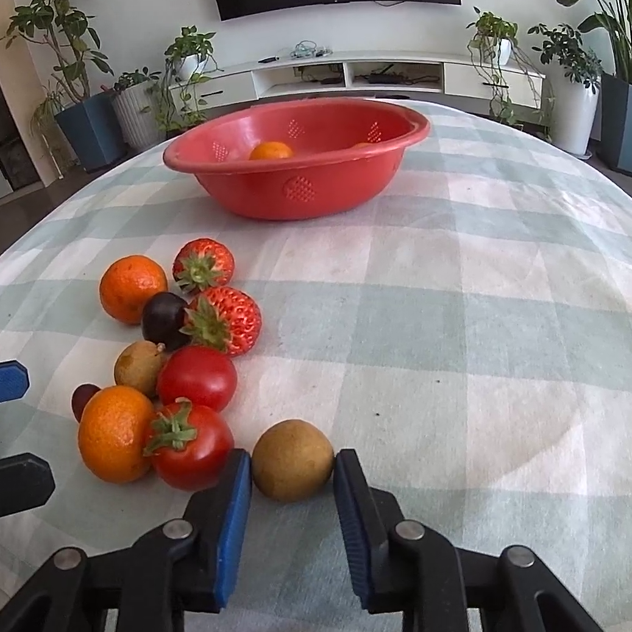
* **deeper object, the round brown fruit at <291, 455> vs the red colander bowl:** The red colander bowl.
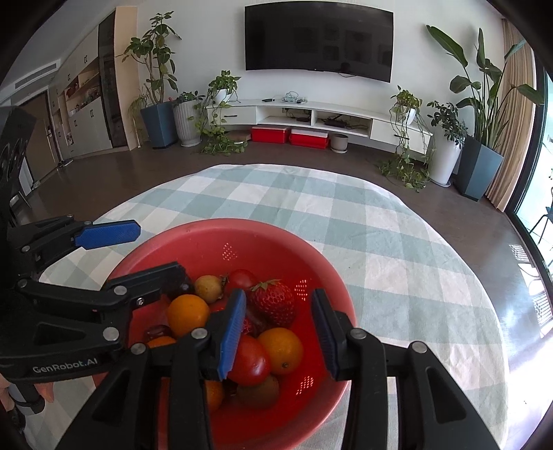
* **deeper object, the red bowl vs the strawberry at <273, 299>:** The red bowl.
